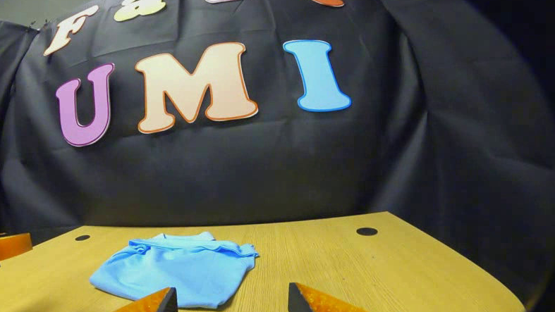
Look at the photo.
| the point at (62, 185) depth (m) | 0.540 |
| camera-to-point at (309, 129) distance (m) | 0.668 |
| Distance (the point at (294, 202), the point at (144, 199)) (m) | 0.473 |
